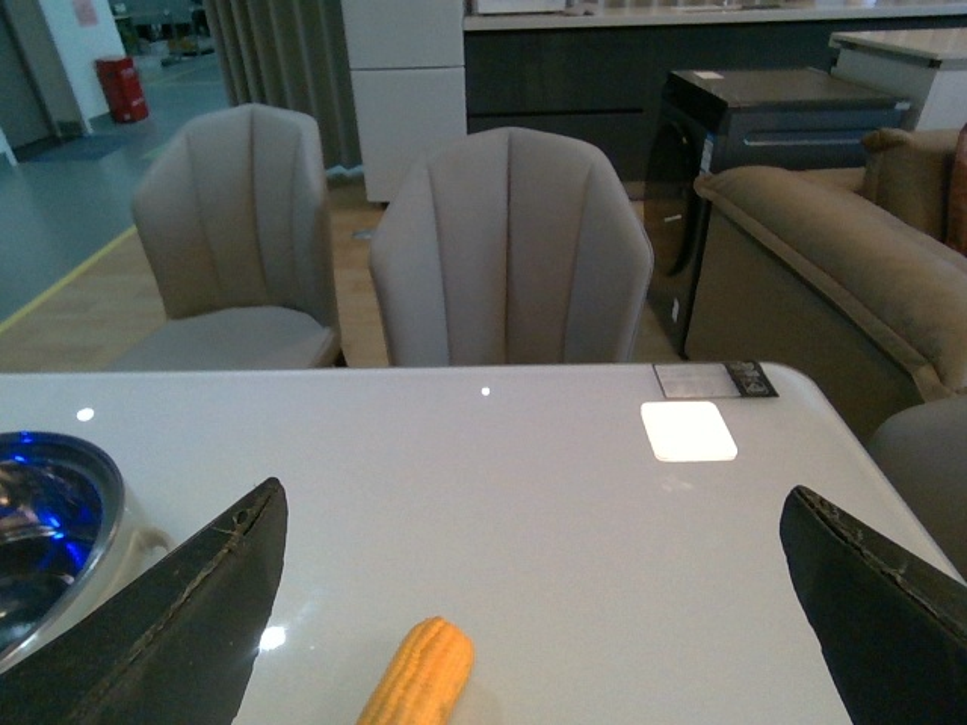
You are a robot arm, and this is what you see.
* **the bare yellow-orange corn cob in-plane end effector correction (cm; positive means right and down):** -4.9, +28.1
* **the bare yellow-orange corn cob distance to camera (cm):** 36.3
